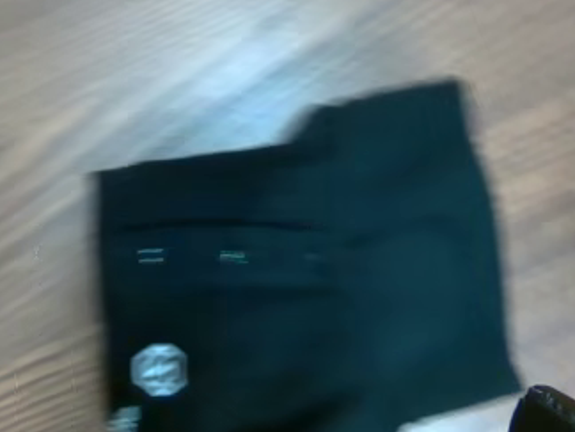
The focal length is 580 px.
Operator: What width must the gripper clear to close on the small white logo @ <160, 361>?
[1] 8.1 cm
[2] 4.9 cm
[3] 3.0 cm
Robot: [3]
